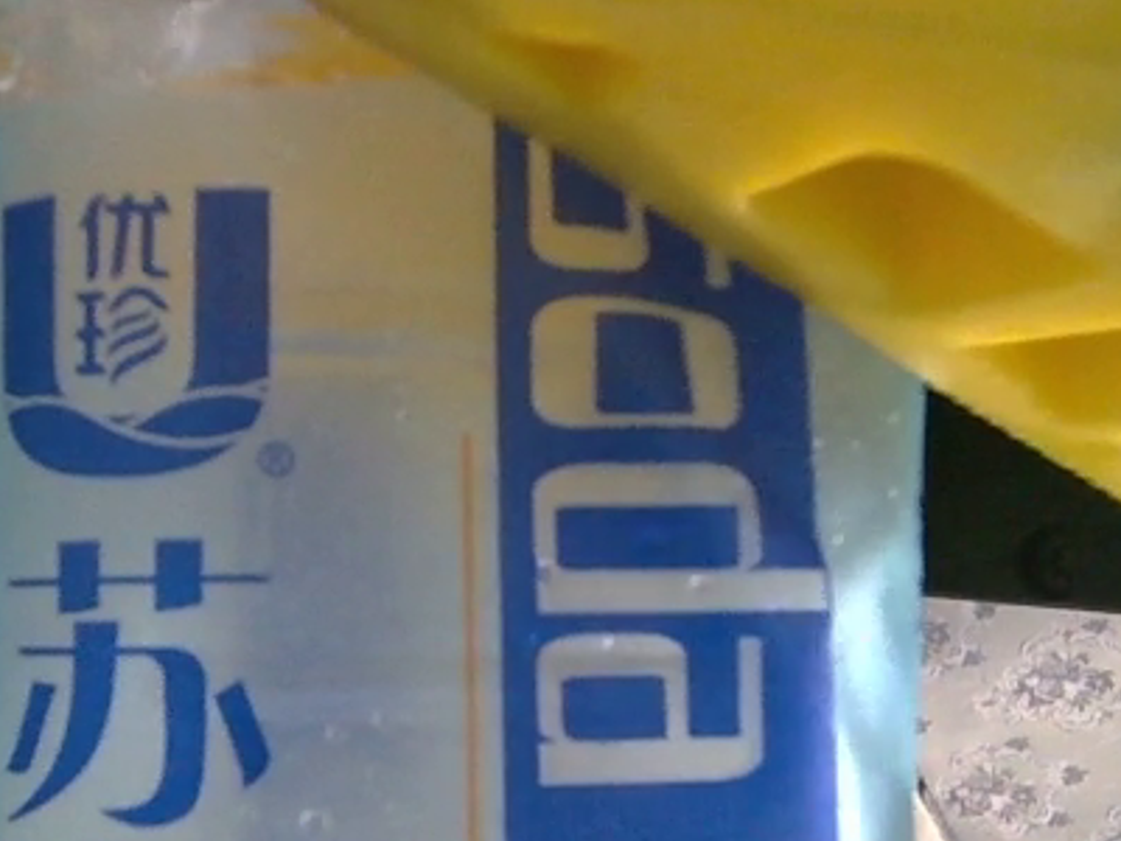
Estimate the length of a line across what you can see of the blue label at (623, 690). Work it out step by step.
Real span ≈ 1.7 cm
Endpoints: (504, 692), (827, 687)
Span in pixels = sqrt((827 - 504)^2 + (692 - 687)^2) = 323 px
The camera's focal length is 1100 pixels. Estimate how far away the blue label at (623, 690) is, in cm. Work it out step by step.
Depth = focal length * real span / span in pixels = 1100 * 1.7 / 323 = 5.8 cm
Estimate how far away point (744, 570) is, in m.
0.056
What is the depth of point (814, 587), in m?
0.056
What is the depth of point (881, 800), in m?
0.057
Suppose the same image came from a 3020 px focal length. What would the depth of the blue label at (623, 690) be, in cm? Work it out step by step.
Depth = focal length * real span / span in pixels = 3020 * 1.7 / 323 = 15.9 cm
